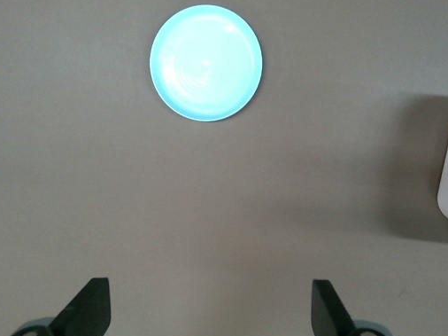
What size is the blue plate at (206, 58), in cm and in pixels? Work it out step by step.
Physical size ≈ 18.6 cm
Edges: (205, 4), (205, 121)
Apparent size = 121 - 4 = 117 px
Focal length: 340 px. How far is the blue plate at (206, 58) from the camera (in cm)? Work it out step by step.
Depth = focal length × physical size / apparent size = 340 × 18.6 / 117 = 54.1 cm
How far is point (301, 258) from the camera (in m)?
0.64
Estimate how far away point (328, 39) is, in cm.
57.0
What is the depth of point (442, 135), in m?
0.59
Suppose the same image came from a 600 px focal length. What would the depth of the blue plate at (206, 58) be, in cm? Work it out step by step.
Depth = focal length × physical size / apparent size = 600 × 18.6 / 117 = 95.4 cm
